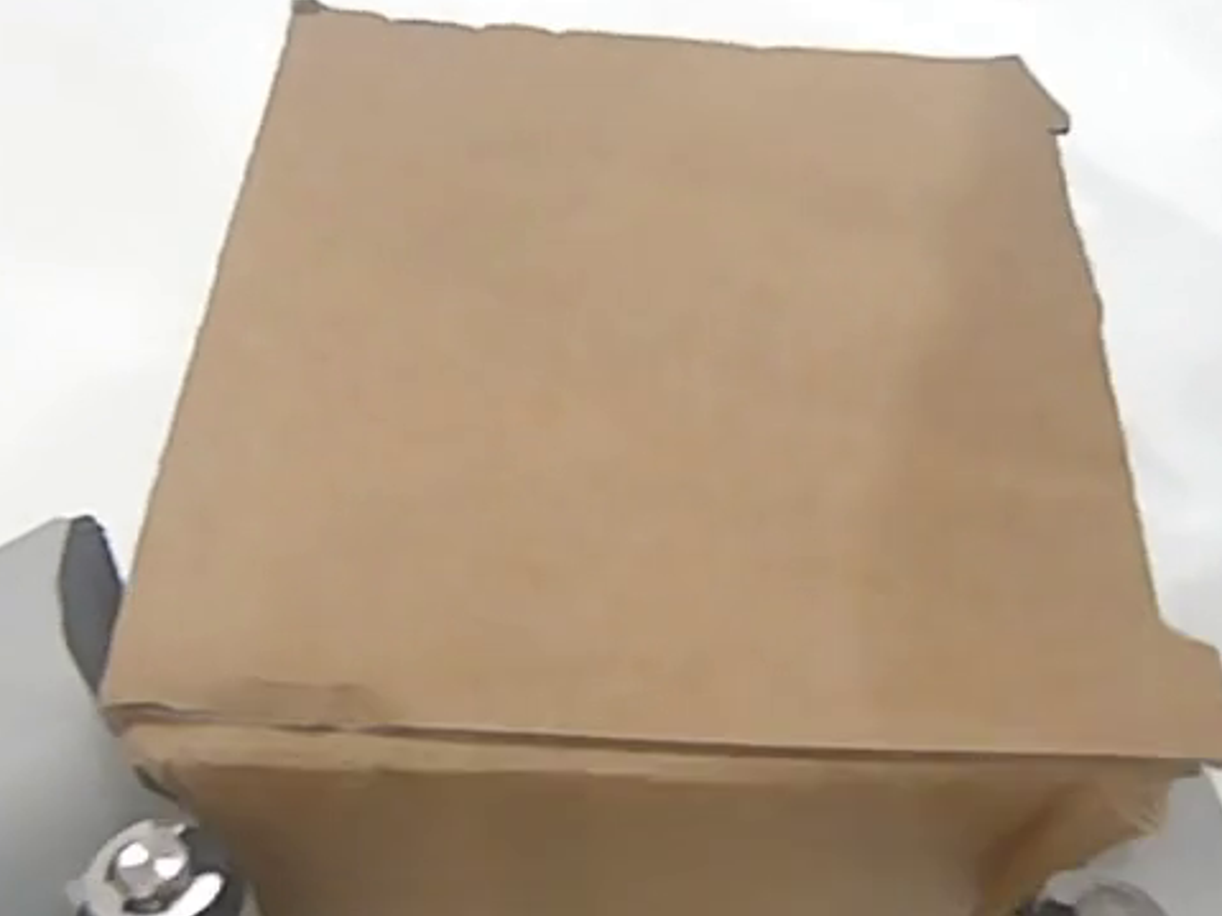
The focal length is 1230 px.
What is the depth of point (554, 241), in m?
0.110
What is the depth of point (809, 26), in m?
0.269
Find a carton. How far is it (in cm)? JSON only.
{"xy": [662, 447], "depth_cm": 9.9}
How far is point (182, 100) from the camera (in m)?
0.231
